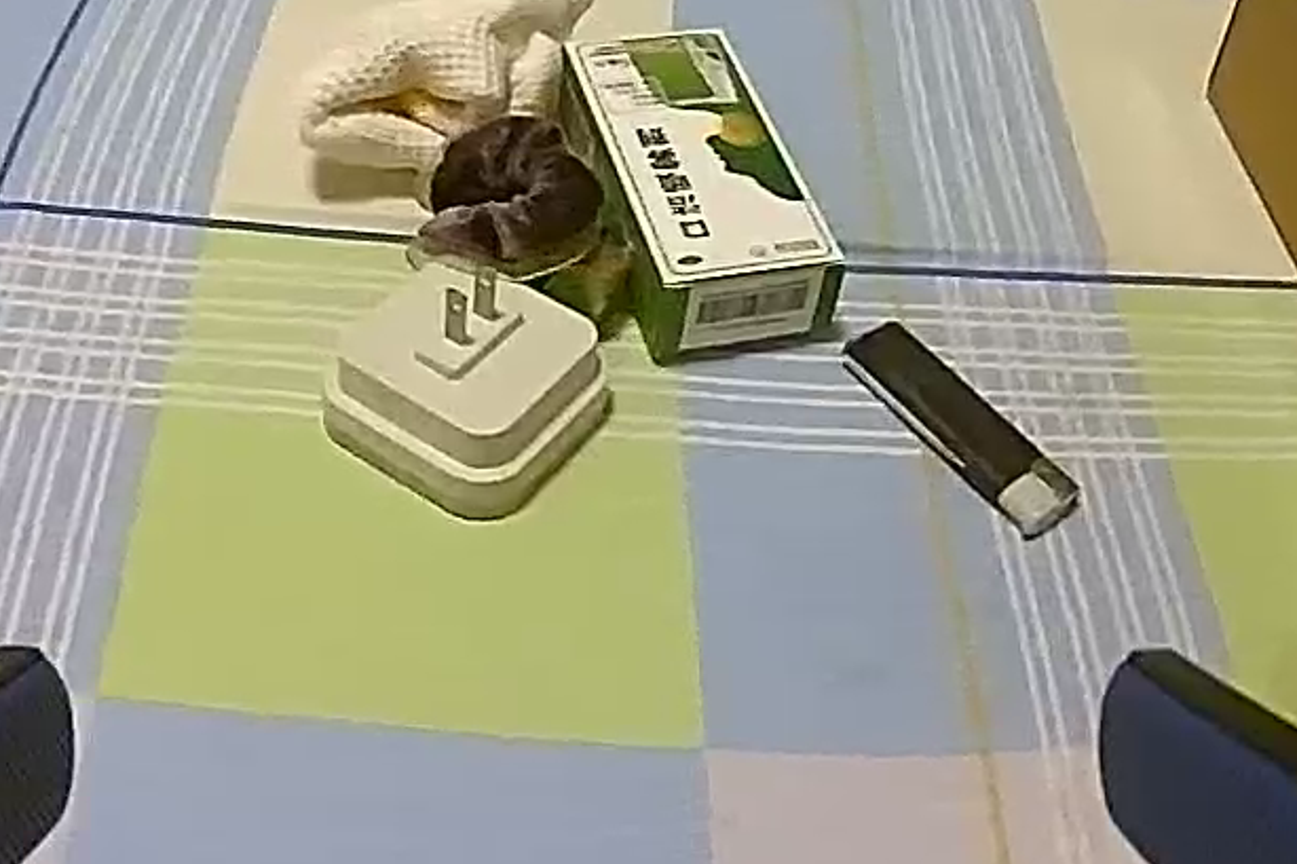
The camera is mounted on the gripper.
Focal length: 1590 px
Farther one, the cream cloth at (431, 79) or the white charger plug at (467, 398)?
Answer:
That would be the cream cloth.
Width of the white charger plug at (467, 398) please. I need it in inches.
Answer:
Looks like 2.7 in.
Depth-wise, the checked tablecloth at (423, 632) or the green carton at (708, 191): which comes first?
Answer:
The checked tablecloth is in front.
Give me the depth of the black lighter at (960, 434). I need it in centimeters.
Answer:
The camera is 43.7 cm from the black lighter at (960, 434).
